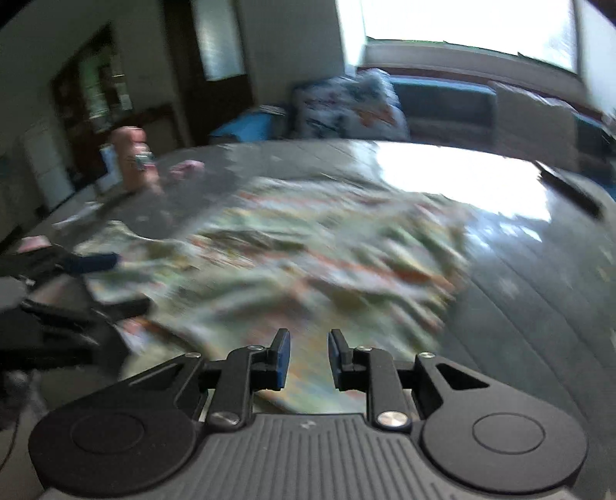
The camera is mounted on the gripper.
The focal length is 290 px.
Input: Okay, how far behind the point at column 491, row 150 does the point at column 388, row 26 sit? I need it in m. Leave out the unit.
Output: 0.40
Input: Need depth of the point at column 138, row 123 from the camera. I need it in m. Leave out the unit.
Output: 2.52
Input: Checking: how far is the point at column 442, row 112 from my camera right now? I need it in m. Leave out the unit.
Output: 1.48
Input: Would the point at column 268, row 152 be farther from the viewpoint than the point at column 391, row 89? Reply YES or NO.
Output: NO
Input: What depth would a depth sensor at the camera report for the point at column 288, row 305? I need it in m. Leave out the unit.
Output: 0.23
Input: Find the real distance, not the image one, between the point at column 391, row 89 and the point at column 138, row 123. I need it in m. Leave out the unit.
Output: 2.71
